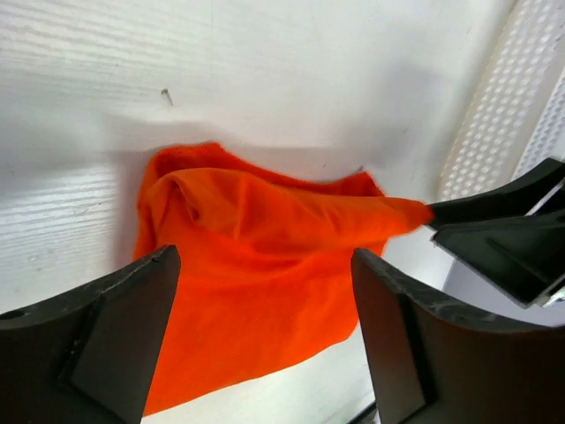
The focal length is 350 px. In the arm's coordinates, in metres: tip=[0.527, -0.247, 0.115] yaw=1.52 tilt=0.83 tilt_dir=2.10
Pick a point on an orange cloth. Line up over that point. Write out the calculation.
Orange cloth: at (266, 240)
Where the gripper would land: (199, 214)
Gap right in the picture ≈ 0.042 m
Gap up in the picture ≈ -0.031 m
Picture right, in the arm's axes = (cos(yaw), sin(yaw)) = (cos(1.52), sin(1.52)) = (0.051, 0.999)
Picture up, in the arm's axes = (-sin(yaw), cos(yaw)) = (-0.999, 0.051)
Move = gap right * picture right + gap up * picture up = 0.042 * (0.051, 0.999) + (-0.031) * (-0.999, 0.051) = (0.033, 0.040) m
New position = tip + move = (0.527, -0.247) + (0.033, 0.040) = (0.560, -0.207) m
Distance to move = sqrt(0.033^2 + 0.040^2) = 0.052 m
Lined up to begin with (within 0.02 m)? 0.052 >= 0.02, so no
